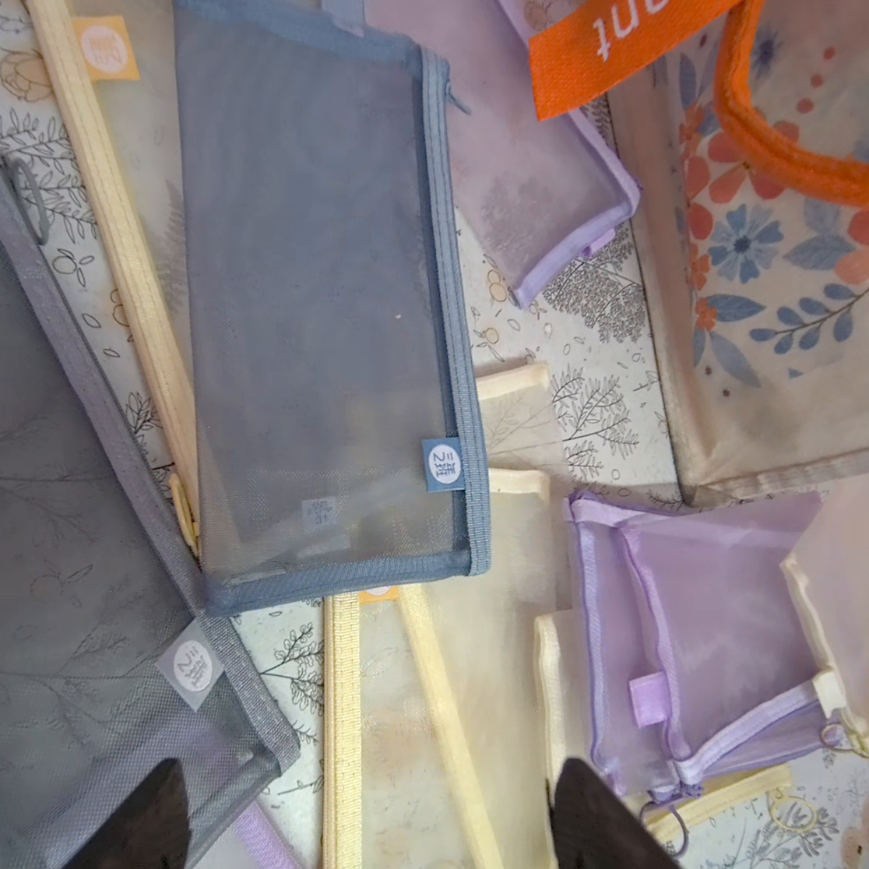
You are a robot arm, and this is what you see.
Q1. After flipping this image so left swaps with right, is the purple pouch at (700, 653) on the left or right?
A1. left

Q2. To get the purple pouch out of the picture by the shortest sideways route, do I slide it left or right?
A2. right

